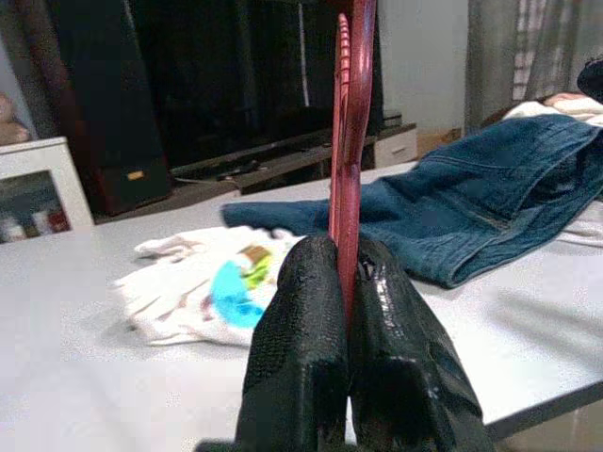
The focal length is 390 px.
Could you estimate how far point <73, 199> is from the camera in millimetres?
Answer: 1203
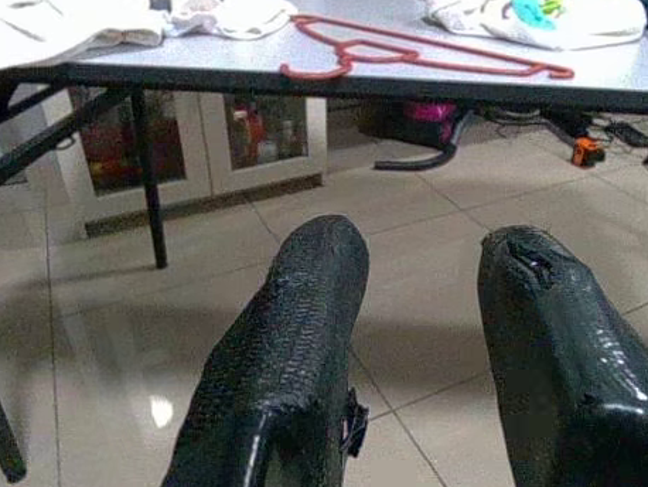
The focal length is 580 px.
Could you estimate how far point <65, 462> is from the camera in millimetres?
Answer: 1095
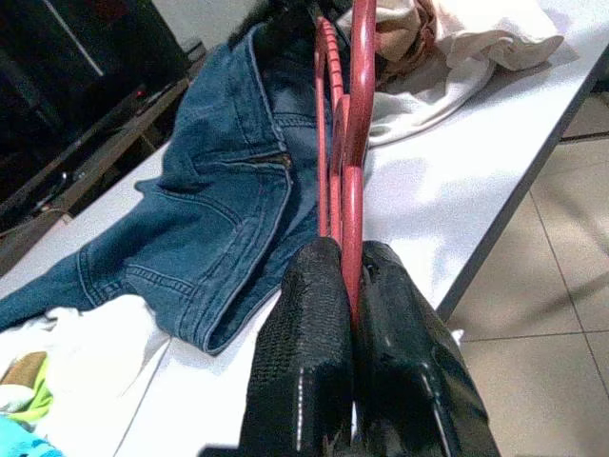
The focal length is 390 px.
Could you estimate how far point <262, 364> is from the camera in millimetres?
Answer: 62
